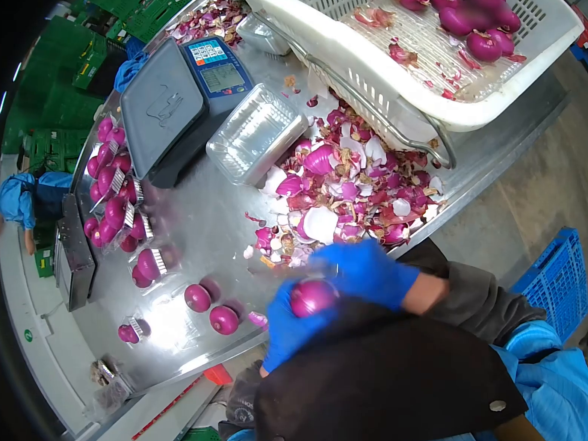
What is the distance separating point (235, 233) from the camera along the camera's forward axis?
52.6 centimetres

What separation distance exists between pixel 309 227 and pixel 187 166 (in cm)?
40.0

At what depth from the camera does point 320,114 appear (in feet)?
1.49

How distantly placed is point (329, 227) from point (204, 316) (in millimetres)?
458

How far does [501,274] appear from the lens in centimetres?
119.0

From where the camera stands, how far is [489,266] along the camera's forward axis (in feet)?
3.88

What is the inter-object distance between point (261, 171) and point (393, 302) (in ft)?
1.08

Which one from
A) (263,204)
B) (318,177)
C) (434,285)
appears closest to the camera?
(434,285)

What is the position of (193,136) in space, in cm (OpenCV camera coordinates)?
(-22.6, -18.1, 45.2)

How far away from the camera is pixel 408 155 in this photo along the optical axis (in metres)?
0.38

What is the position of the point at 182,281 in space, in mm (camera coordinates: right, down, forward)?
(-330, 171, 604)

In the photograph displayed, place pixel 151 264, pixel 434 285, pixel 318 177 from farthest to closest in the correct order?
pixel 151 264
pixel 318 177
pixel 434 285

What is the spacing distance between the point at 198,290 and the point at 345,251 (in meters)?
0.41

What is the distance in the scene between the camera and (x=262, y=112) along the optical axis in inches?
17.30

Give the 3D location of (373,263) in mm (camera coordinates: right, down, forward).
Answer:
(96, 53, 267)

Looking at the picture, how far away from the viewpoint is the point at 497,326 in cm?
17.6

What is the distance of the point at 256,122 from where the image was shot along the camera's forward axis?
45.1cm

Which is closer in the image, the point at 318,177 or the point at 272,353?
the point at 272,353

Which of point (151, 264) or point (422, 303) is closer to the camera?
point (422, 303)

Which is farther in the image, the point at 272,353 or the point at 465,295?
the point at 272,353

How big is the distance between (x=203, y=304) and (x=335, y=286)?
38.6 cm

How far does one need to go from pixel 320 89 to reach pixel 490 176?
37.9 cm

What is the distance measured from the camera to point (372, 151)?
0.38 m
